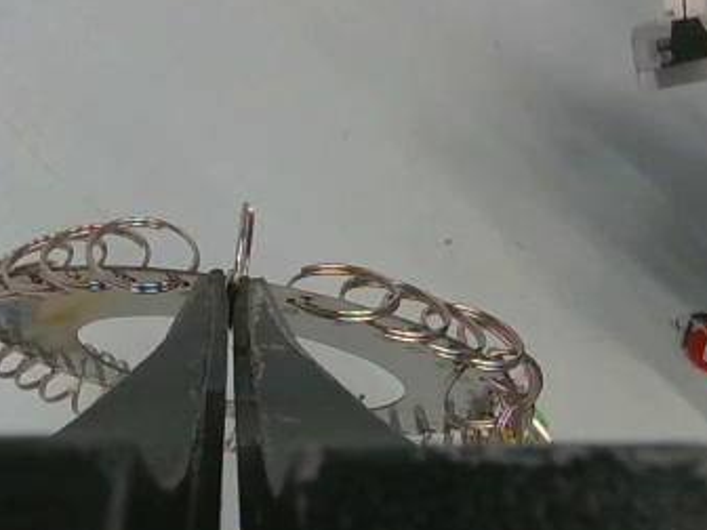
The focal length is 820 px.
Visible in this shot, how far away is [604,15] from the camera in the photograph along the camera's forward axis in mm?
503

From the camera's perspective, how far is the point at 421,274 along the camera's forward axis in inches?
17.44

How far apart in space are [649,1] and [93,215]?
0.354 metres

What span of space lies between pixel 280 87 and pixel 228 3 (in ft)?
0.254

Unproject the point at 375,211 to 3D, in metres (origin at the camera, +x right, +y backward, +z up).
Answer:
(0.011, -0.459, 0.030)

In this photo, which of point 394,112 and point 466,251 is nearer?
point 466,251

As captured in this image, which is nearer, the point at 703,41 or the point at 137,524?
the point at 137,524

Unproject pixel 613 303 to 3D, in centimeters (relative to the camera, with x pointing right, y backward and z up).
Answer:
(12.6, -42.9, -1.8)

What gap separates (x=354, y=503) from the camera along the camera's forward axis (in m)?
0.035

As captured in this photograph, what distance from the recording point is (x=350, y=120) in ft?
1.586

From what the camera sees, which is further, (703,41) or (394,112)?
(394,112)

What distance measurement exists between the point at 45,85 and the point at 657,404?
0.392 metres

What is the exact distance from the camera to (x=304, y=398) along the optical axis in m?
0.093

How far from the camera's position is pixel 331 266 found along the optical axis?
1.464ft

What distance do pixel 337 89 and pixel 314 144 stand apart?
40mm

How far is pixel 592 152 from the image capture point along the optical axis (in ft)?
1.530

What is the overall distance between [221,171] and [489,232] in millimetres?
154

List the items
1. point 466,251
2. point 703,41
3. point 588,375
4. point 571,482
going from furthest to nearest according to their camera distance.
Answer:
point 466,251 → point 588,375 → point 703,41 → point 571,482

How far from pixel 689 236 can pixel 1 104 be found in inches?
16.00

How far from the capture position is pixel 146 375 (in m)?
0.097

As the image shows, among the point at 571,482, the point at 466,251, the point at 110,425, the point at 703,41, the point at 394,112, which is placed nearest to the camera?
the point at 571,482

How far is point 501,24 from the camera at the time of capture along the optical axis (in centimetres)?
50.5

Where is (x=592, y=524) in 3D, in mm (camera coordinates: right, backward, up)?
(9, -35, -10)
